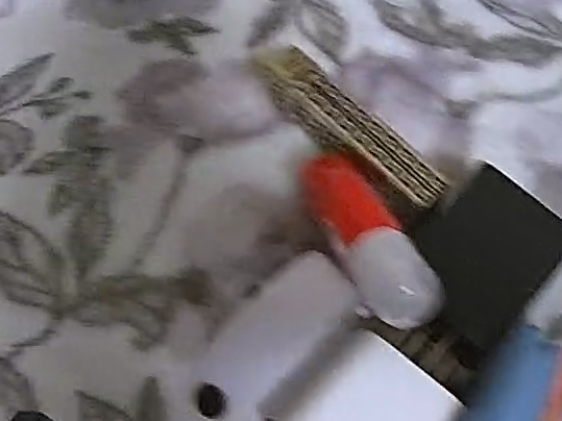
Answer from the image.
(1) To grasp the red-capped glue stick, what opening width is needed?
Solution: Just about 0.8 in.
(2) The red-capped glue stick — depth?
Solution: 6.7 in, roughly.
